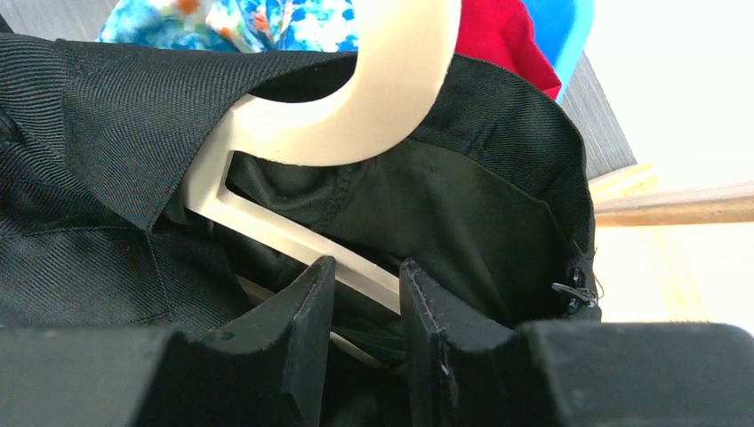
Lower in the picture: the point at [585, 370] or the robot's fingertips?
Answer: the point at [585, 370]
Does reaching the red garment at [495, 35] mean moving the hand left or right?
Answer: right
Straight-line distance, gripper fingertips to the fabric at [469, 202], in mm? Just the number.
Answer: 51
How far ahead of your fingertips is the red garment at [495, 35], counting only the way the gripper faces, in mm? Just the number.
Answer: 215
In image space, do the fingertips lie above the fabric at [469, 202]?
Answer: no
